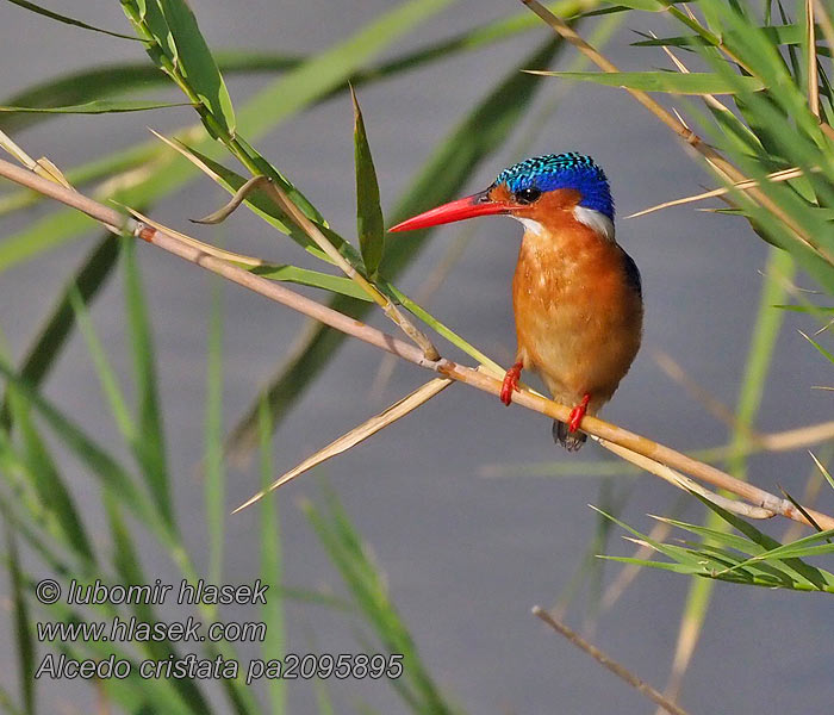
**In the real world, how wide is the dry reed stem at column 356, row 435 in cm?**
approximately 0.5cm

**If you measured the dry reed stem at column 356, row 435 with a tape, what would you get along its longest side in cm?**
approximately 7.7cm

